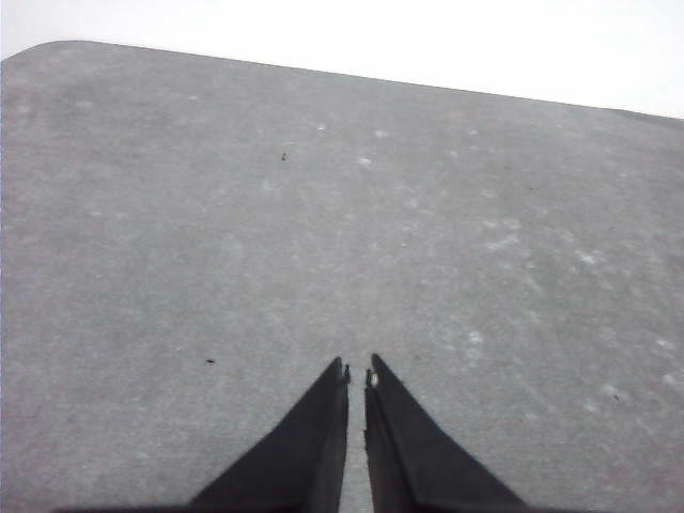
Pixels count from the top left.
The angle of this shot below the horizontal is 37 deg.
